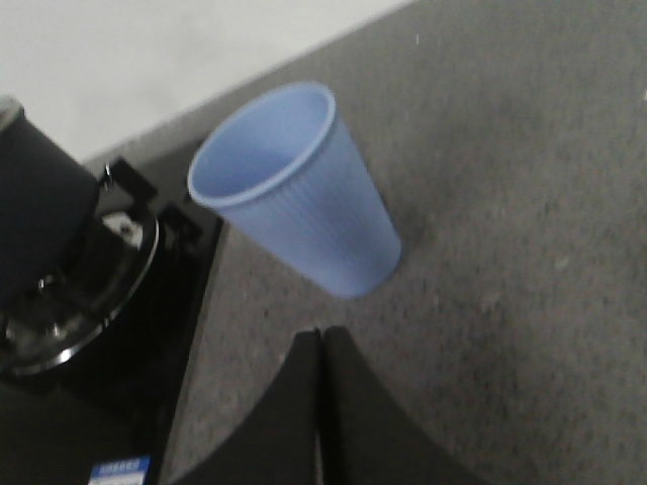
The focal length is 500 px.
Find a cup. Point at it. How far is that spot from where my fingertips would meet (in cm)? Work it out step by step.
Where the fingertips would meet: at (333, 367), depth ≈ 11.7 cm
Cup: at (299, 167), depth ≈ 20.1 cm
Forward = object depth - fingertip depth = 20.1 - 11.7 = 8.4 cm
Right of the fingertips ≈ -1.1 cm
Down from the fingertips ≈ -5.8 cm
Distance = √(forward² + right² + down²) = √(8.4² + (-1.1)² + (-5.8)²) = 10.3 cm
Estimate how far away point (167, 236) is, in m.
0.423
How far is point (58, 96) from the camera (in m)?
0.606
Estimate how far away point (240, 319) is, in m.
0.327
